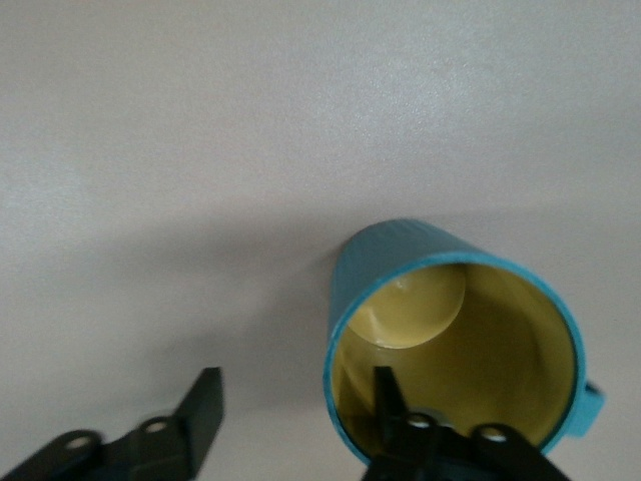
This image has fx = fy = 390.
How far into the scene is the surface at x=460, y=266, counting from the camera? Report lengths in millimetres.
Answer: approx. 199 millimeters
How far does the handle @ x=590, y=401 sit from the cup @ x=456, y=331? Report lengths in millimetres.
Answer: approx. 78 millimeters
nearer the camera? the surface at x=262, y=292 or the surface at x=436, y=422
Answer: the surface at x=436, y=422
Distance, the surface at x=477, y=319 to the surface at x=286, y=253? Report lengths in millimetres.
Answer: approx. 101 millimeters
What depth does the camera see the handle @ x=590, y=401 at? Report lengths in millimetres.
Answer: approx. 196 millimeters
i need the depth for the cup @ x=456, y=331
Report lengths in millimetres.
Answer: approx. 195 millimeters
